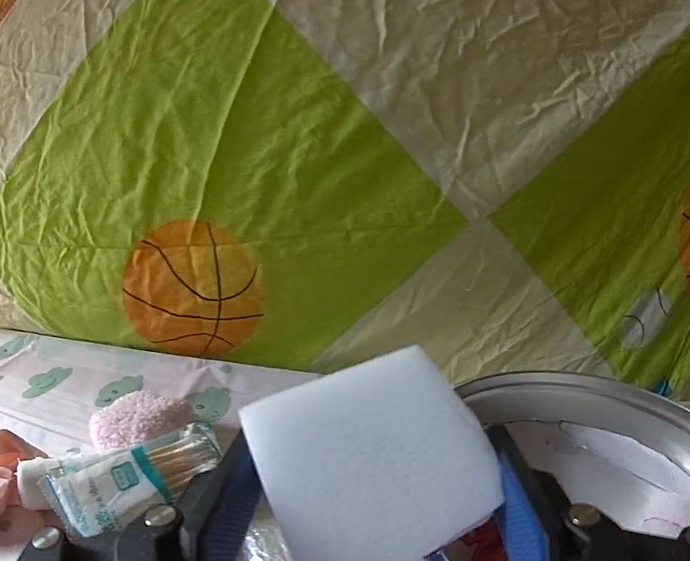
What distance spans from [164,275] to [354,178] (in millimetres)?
192

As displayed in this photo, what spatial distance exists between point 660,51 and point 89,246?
57.6cm

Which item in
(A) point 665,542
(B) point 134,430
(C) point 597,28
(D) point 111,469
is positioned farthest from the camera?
(C) point 597,28

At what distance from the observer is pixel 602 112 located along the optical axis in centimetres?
29.3

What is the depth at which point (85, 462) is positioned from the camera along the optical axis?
7.83 inches

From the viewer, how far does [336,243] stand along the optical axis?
34.9 centimetres

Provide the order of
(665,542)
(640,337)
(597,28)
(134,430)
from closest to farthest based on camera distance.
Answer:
1. (665,542)
2. (134,430)
3. (597,28)
4. (640,337)

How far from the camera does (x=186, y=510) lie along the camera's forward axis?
0.07 metres

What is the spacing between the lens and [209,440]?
23.8cm

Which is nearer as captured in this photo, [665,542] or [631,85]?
[665,542]

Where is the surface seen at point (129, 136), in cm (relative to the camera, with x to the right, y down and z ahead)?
(-19.1, -13.1, 32.0)

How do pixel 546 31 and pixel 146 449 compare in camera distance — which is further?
pixel 546 31

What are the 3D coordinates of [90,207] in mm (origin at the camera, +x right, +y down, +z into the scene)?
(-242, -75, 342)

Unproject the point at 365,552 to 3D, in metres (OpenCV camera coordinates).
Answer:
(0.004, 0.059, 0.077)

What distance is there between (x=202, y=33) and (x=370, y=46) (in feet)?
0.46

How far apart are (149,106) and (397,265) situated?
26.0 centimetres

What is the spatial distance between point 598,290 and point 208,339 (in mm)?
395

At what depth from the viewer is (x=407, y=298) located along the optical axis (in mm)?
376

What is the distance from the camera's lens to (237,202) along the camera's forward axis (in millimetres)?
336

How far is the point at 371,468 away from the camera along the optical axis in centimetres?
9.0

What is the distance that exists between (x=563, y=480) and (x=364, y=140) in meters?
0.31

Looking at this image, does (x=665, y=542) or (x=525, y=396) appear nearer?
(x=665, y=542)

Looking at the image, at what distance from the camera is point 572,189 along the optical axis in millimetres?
330
